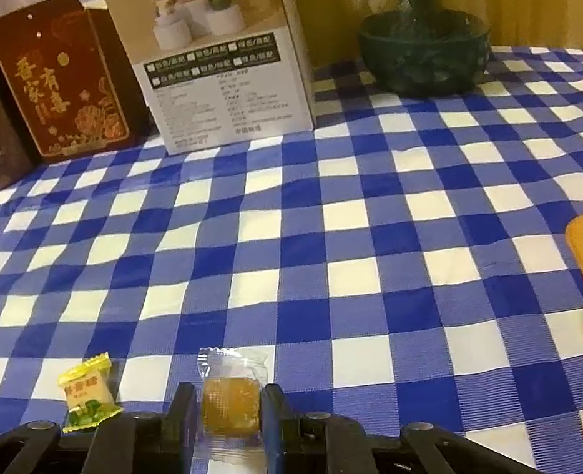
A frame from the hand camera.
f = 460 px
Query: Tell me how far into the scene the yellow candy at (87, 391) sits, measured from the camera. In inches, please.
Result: I'd say 8.1 in.
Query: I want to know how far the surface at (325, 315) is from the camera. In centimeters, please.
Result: Roughly 23.3 cm from the viewpoint.
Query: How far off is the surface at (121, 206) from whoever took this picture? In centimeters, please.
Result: 35.2 cm from the camera.
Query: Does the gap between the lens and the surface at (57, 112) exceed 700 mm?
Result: nope
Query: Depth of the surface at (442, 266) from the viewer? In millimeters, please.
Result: I'd estimate 246 mm.
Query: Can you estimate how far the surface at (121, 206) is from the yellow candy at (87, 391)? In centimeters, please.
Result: Approximately 18.1 cm.
